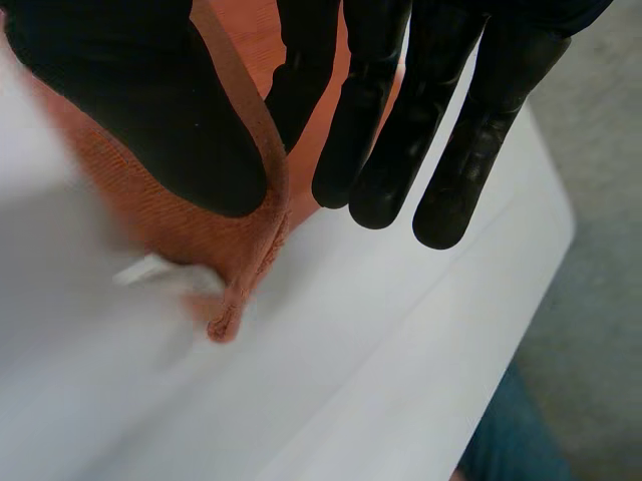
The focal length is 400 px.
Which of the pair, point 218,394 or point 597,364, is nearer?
point 218,394

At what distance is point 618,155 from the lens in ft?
1.85

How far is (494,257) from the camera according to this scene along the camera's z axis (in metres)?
0.42

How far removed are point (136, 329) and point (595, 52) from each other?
2.126 ft

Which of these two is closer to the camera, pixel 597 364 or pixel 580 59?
pixel 580 59

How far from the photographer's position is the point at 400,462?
0.29m

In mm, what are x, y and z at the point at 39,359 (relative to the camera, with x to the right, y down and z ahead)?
(-120, 53, 169)

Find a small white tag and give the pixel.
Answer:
(161, 272)

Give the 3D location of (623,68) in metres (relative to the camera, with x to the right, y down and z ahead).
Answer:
(0.407, -0.224, 0.520)

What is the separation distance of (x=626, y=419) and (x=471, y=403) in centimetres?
60.2

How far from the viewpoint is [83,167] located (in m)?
0.19

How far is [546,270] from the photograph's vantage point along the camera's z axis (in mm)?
511

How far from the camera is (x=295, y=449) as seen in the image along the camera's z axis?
23.9 centimetres

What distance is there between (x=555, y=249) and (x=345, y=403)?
1.407 ft

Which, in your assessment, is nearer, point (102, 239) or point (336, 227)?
point (102, 239)

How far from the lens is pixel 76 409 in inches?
6.89

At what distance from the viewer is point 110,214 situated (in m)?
0.19

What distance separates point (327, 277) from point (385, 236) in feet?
0.23
